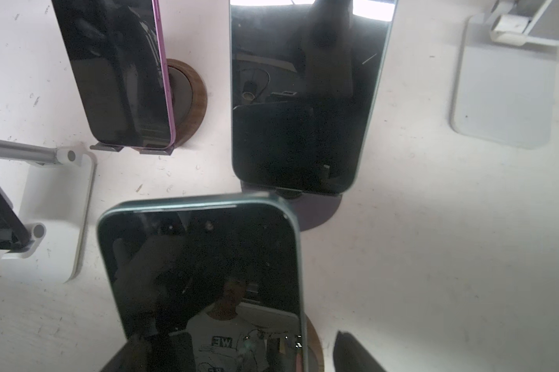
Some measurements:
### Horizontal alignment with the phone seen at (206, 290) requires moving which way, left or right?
The answer is left.

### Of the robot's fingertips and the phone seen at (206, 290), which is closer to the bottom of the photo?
The robot's fingertips are nearer the bottom of the photo than the phone seen at (206, 290).

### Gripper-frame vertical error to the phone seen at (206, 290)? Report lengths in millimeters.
Roughly 21 millimeters up.

